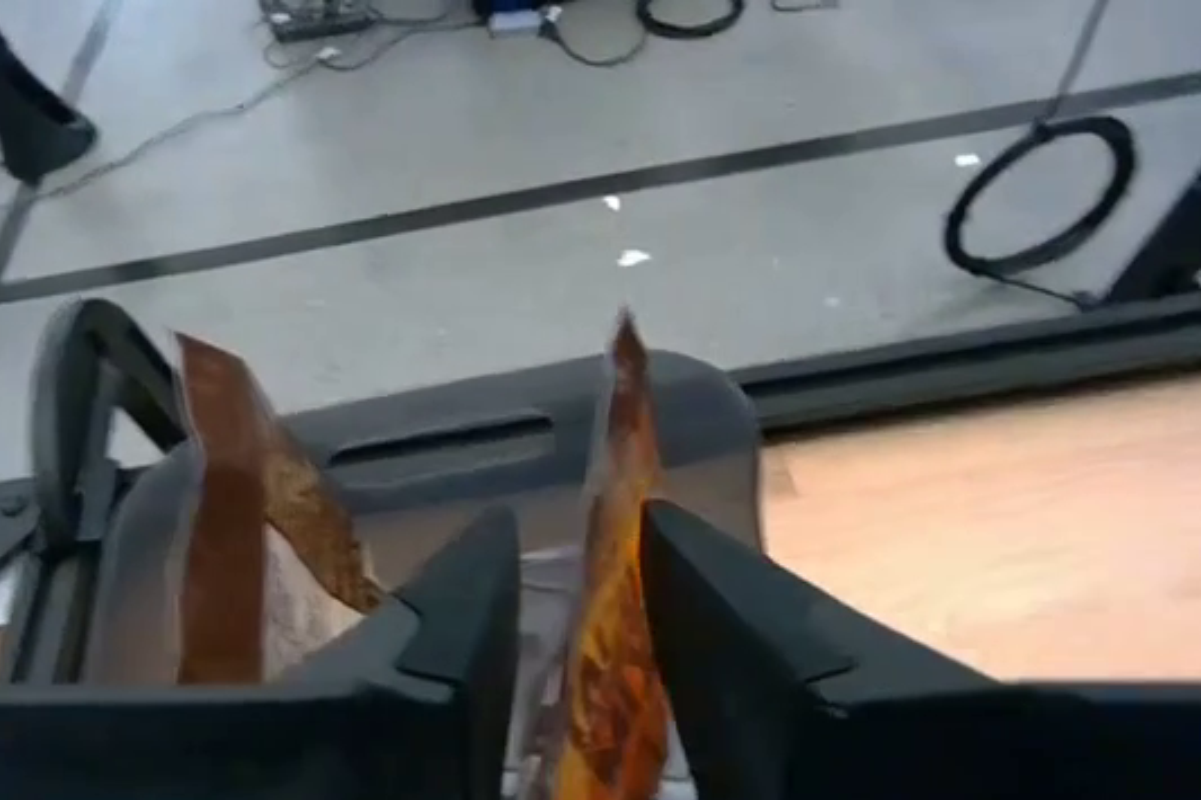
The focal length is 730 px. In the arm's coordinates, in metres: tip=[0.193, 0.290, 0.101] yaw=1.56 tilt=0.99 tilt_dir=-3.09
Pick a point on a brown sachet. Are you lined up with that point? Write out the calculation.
Brown sachet: pixel (278, 587)
Going straight down, the gripper lands at: (575, 722)
Offset right in the picture ≈ -0.044 m
Offset up in the picture ≈ -0.006 m (measured parallel to the ground, though from here the point appears above the landing spot)
Picture right, in the arm's axes = (cos(yaw), sin(yaw)) = (cos(1.56), sin(1.56)) = (0.011, 1.000)
Picture up, in the arm's axes = (-sin(yaw), cos(yaw)) = (-1.000, 0.011)
Move = offset right * picture right + offset up * picture up = -0.044 * (0.011, 1.000) + (-0.006) * (-1.000, 0.011) = (0.006, -0.044) m
New position = tip + move = (0.193, 0.290) + (0.006, -0.044) = (0.199, 0.246) m
Distance to move = sqrt(0.006^2 + (-0.044)^2) = 0.044 m
Lined up (within 0.02 m)? 0.044 >= 0.02, so no
